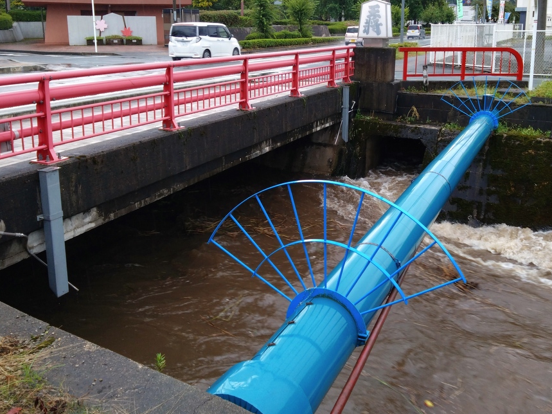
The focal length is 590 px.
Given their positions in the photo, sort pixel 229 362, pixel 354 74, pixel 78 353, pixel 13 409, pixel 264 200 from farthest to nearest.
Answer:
pixel 354 74, pixel 264 200, pixel 229 362, pixel 78 353, pixel 13 409

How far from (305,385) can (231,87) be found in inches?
413

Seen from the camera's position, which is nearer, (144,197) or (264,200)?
(144,197)

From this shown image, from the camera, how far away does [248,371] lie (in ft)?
10.6

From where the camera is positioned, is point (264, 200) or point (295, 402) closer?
point (295, 402)

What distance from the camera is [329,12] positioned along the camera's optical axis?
64743 millimetres

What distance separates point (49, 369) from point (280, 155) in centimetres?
1069

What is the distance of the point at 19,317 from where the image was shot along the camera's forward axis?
4.09 m

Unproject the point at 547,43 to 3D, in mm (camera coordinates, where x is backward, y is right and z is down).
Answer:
(-18240, 8775, -5284)

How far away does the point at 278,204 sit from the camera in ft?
38.5

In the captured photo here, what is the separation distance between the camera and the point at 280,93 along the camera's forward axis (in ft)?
36.4

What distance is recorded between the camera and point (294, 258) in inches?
363

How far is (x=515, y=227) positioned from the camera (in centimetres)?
1115

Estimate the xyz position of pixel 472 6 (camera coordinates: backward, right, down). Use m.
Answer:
(-73.54, 25.39, -25.88)

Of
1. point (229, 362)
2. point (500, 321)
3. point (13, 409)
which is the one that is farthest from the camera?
point (500, 321)

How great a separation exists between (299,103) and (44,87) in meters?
6.12

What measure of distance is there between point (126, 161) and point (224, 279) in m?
2.34

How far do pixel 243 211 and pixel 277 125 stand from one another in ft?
5.98

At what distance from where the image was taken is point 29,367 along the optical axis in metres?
3.42

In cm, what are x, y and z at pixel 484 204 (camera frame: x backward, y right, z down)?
(-1153, 420, -6)

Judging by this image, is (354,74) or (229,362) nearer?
(229,362)

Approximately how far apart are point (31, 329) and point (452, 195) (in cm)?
941

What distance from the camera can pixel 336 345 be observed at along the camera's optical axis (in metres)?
3.54
